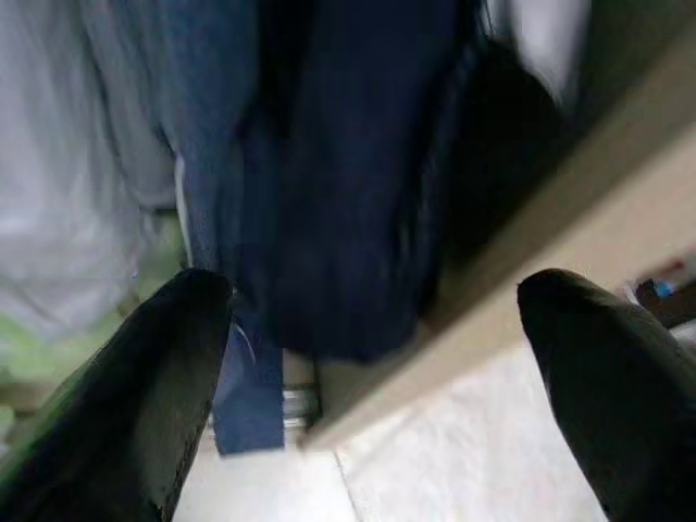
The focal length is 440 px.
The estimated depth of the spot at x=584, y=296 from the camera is 0.080 m.
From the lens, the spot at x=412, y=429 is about 0.698 m away.
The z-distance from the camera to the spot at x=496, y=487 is 0.701 m.
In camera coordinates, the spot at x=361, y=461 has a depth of 0.661 m.
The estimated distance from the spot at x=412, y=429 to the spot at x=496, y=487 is 0.165 m.
